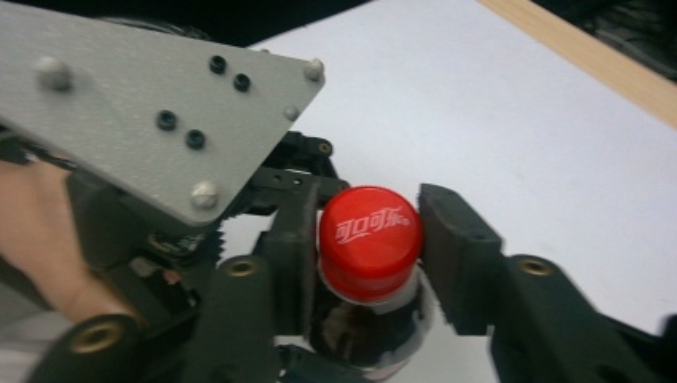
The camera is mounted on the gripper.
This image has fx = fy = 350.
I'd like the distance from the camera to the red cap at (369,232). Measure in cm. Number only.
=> 9.4
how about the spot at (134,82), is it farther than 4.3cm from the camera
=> yes
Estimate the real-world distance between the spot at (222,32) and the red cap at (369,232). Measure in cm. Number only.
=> 48.2
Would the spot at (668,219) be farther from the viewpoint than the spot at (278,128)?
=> yes
